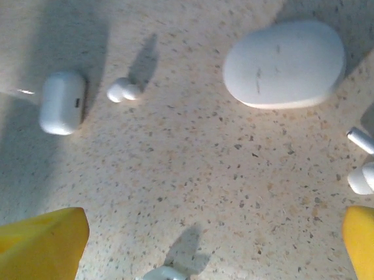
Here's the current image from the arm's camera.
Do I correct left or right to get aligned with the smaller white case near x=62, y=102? left
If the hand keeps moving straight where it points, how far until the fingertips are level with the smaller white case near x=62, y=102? 0.138 meters
